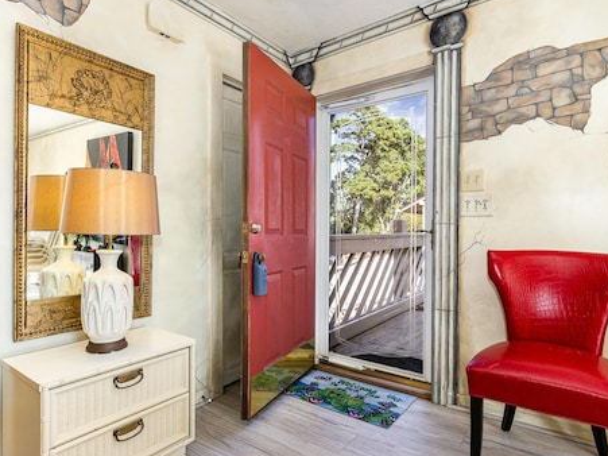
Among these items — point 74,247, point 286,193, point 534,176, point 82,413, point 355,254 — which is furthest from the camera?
point 355,254

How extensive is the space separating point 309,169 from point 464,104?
3.72 feet

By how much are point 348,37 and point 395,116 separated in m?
0.68

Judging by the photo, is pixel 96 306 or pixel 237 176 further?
pixel 237 176

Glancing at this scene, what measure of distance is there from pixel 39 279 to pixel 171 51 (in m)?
1.44

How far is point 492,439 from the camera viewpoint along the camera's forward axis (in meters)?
1.93

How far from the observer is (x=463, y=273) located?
2263 mm

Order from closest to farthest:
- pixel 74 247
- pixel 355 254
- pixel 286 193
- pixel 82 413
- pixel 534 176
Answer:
pixel 82 413, pixel 74 247, pixel 534 176, pixel 286 193, pixel 355 254

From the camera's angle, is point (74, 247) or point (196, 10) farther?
point (196, 10)

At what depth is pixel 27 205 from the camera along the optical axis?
1539 millimetres

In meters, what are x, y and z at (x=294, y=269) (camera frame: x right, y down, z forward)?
(-0.07, 0.30, 2.60)

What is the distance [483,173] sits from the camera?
2.21m

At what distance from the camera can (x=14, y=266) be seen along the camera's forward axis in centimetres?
151

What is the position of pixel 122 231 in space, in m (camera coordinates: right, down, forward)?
(-0.72, 0.02, 1.45)

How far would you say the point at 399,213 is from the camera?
271 cm

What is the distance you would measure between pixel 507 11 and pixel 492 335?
188 cm

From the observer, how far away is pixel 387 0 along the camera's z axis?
236 centimetres

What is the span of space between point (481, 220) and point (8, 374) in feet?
8.02

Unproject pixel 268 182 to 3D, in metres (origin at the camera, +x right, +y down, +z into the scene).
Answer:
(-0.22, -0.28, 2.28)

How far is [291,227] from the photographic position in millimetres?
2561

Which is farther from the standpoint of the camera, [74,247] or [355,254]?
[355,254]

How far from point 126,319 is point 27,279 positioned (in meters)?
0.44

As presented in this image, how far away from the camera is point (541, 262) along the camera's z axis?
74.9 inches
